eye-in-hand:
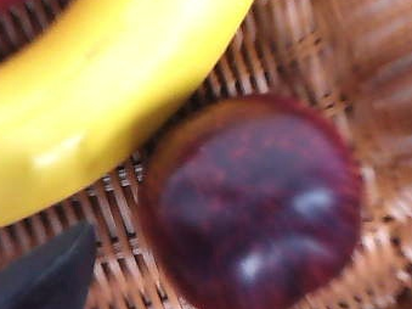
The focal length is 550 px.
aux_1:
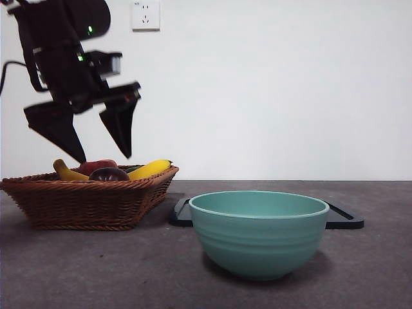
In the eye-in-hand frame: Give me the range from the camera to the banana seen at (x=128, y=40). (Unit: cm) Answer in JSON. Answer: {"value_cm": 14.5}
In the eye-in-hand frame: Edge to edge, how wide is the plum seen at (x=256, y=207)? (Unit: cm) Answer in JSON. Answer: {"value_cm": 5.7}
